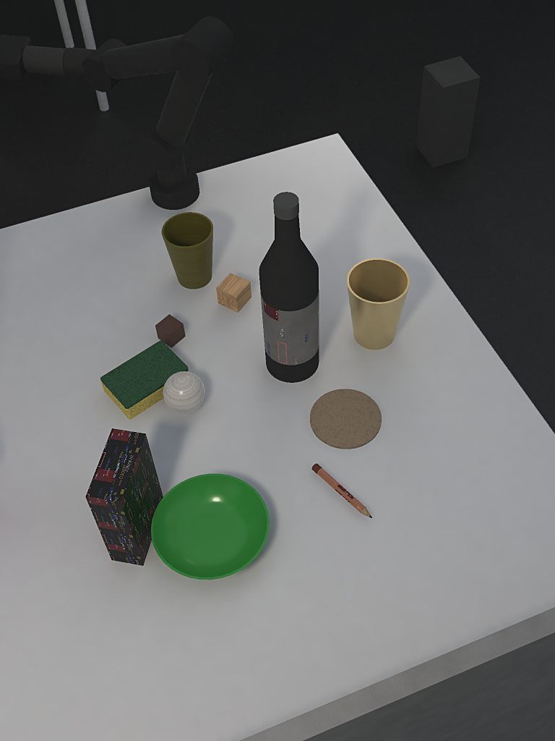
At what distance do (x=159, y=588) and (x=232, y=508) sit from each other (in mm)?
134

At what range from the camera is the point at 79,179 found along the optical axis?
8.191 ft

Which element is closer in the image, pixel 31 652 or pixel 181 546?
pixel 31 652

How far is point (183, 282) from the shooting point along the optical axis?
1.357 meters

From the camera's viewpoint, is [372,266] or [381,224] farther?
[381,224]

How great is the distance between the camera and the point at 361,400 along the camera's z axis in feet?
3.994

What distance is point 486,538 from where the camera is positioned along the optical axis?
1.087m

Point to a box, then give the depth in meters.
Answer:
[125, 496], 0.971 meters

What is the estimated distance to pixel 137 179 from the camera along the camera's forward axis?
2.485m

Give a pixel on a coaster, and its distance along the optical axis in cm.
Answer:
(345, 419), 119.9 cm

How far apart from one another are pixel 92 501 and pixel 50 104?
2.055m

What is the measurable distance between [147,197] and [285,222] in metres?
0.528

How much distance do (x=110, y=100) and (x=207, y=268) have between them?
159.2cm

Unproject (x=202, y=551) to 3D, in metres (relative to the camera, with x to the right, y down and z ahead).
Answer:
(-0.092, 0.221, 1.086)

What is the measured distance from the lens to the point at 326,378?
1.249m

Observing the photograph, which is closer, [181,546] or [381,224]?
[181,546]

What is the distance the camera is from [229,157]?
2531 mm

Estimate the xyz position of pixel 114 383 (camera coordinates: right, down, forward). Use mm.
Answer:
(-224, 18, 1217)

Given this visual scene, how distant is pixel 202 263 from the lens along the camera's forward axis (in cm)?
132.0
